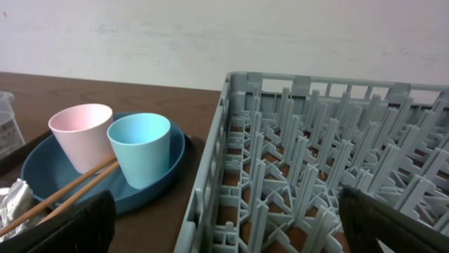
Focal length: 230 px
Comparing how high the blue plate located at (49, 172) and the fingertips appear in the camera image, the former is higher.
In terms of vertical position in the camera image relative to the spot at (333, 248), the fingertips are further up.
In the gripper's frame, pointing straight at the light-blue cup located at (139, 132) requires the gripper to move down.
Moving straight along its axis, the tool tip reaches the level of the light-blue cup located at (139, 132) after 20.9 centimetres.
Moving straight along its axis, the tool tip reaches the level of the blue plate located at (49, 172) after 17.8 centimetres.
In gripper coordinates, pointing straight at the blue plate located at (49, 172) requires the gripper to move down.
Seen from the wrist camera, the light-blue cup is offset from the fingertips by 11.6 centimetres to the left.
